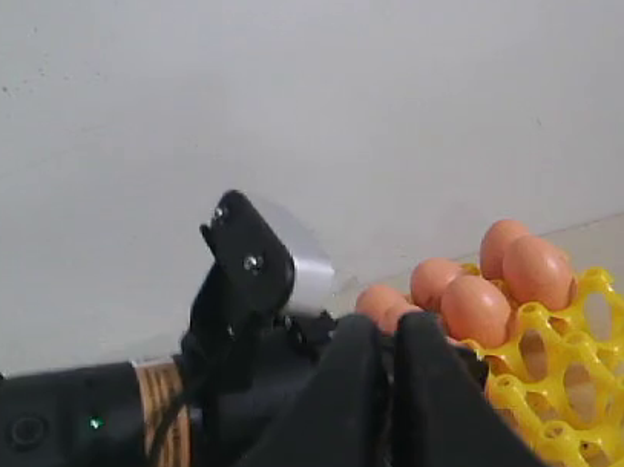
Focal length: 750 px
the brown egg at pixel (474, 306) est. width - 4.0 cm.
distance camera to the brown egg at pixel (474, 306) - 44.1 cm.
